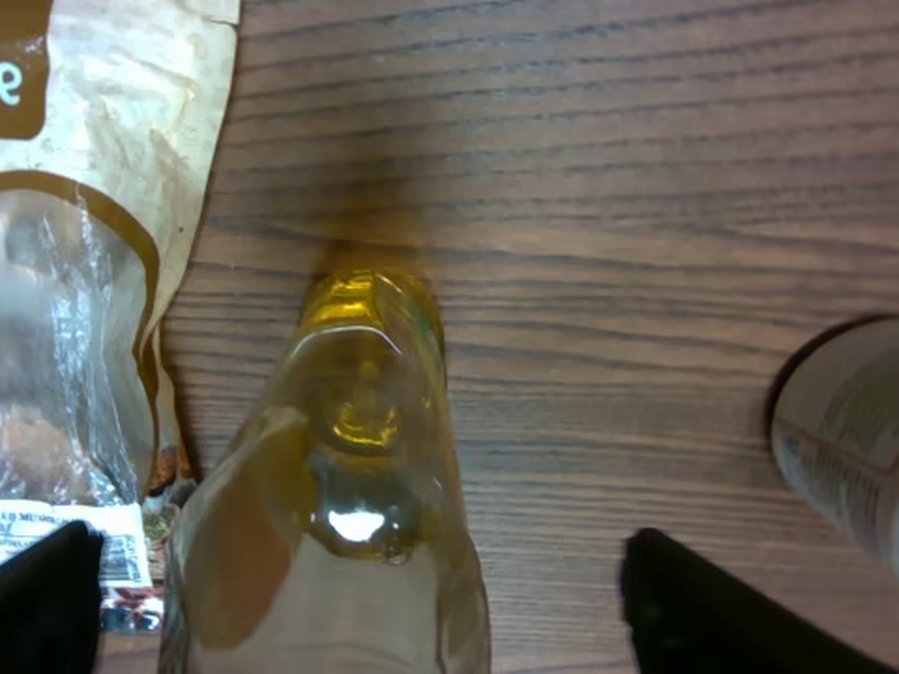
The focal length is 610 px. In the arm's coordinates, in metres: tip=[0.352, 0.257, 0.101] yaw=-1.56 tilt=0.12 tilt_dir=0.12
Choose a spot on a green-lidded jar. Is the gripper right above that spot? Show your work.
Green-lidded jar: at (890, 467)
Spot straight below the gripper: (384, 343)
Offset right in the picture ≈ 0.123 m
Offset up in the picture ≈ -0.013 m
Picture right, in the arm's axes = (cos(yaw), sin(yaw)) = (cos(-1.56), sin(-1.56)) = (0.011, -1.000)
Picture up, in the arm's axes = (-sin(yaw), cos(yaw)) = (1.000, 0.011)
Move = offset right * picture right + offset up * picture up = 0.123 * (0.011, -1.000) + (-0.013) * (1.000, 0.011) = (-0.012, -0.123) m
New position = tip + move = (0.352, 0.257) + (-0.012, -0.123) = (0.340, 0.134) m
Length of the move = sqrt((-0.012)^2 + (-0.123)^2) = 0.124 m
Lined up (within 0.02 m)? 0.124 >= 0.02, so no
